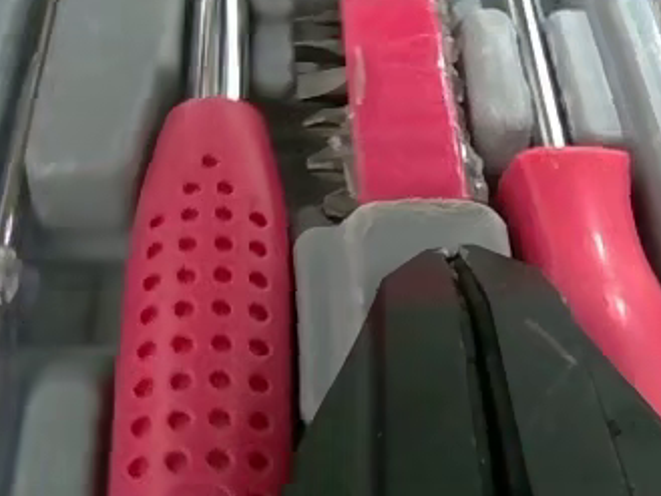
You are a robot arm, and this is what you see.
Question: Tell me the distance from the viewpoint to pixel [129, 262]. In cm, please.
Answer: Roughly 10.0 centimetres.

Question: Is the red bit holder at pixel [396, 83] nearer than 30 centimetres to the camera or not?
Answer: Yes

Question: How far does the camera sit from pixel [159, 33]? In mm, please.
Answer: Roughly 120 millimetres.

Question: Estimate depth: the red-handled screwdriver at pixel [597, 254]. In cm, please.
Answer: Roughly 10.1 centimetres.

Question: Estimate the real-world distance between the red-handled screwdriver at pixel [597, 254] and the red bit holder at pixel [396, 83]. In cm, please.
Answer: Close to 3.8 centimetres.

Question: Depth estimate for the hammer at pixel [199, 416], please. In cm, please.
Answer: Estimated at 8.9 centimetres.

